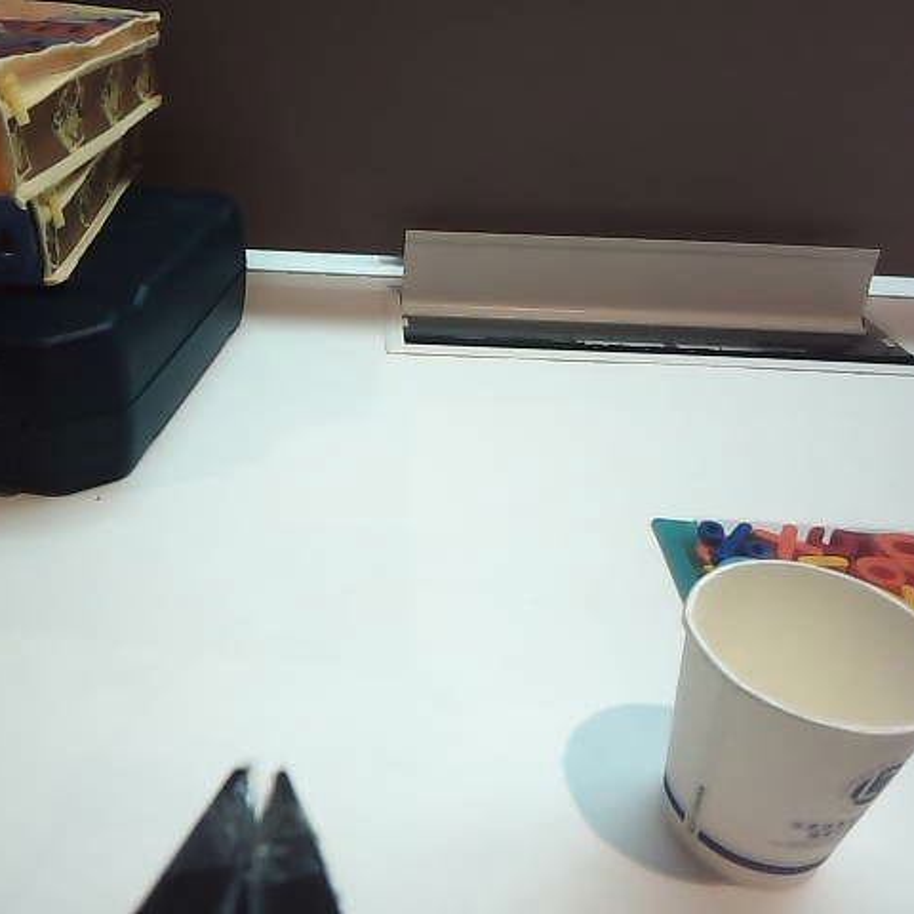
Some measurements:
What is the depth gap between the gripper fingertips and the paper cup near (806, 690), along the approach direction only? 6.2 inches
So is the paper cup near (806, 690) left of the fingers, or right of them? right
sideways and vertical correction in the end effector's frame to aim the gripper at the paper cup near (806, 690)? right: 6.5 inches; down: 5.2 inches
